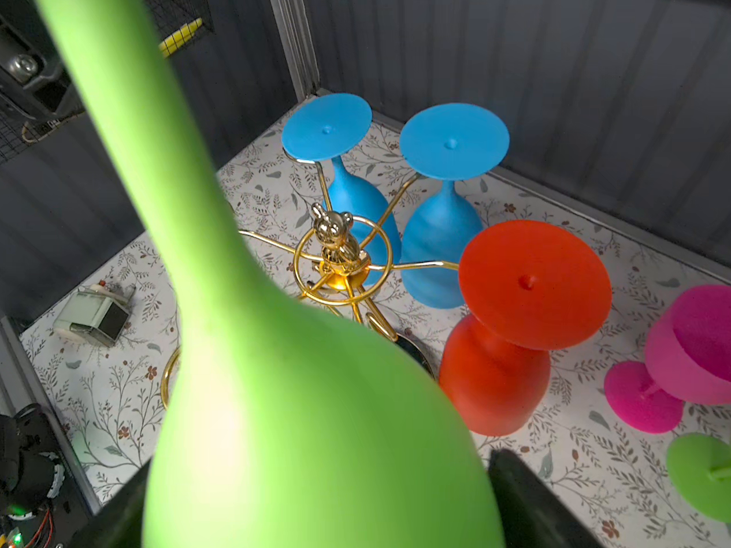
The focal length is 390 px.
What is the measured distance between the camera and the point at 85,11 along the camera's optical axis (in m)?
0.034

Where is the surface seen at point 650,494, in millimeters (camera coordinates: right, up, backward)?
(285, -206, -428)

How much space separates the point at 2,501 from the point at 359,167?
0.646 meters

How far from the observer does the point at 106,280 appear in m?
0.648

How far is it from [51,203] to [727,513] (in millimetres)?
943

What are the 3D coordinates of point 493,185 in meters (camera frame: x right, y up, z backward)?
(0.210, 0.139, -0.656)

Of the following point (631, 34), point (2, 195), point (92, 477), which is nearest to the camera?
point (631, 34)

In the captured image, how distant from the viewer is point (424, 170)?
0.887ft

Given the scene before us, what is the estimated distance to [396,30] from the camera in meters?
0.647

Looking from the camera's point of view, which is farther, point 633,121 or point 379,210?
point 633,121

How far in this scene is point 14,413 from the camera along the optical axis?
54.4cm

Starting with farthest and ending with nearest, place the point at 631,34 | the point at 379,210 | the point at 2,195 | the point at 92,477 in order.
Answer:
the point at 2,195 → the point at 92,477 → the point at 631,34 → the point at 379,210

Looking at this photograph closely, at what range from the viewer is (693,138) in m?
0.479

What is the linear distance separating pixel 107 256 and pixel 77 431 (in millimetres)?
330

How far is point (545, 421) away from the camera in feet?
1.544

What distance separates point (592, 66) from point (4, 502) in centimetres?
83.7

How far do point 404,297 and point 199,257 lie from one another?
534 millimetres

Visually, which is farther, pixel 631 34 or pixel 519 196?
pixel 519 196

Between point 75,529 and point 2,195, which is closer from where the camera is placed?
point 75,529

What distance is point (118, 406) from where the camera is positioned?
53.2 cm

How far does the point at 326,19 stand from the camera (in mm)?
735

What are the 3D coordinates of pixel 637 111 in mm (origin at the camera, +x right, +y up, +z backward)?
(335, 191, -497)

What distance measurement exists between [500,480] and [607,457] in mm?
445
